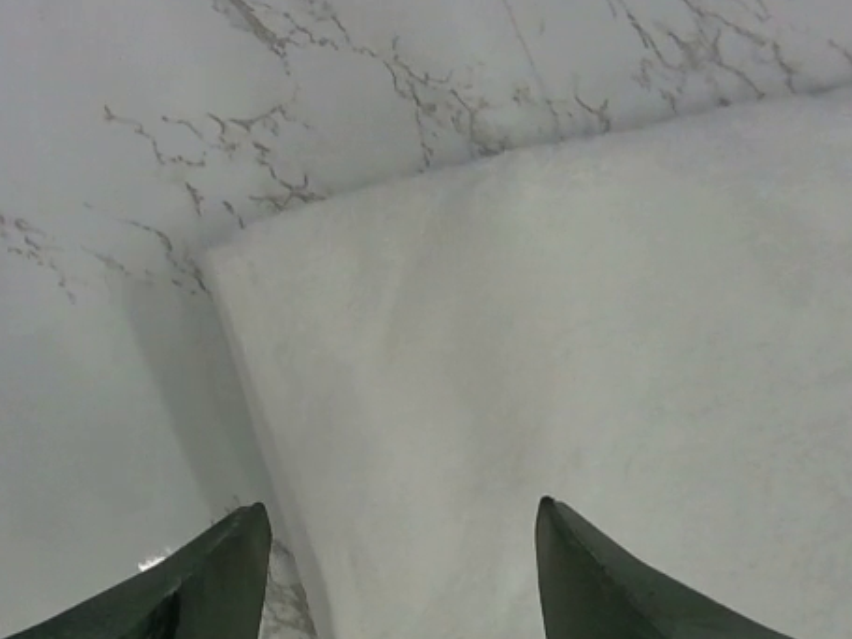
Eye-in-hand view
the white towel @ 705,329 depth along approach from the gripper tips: 0.10 metres
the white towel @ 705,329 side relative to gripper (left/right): right
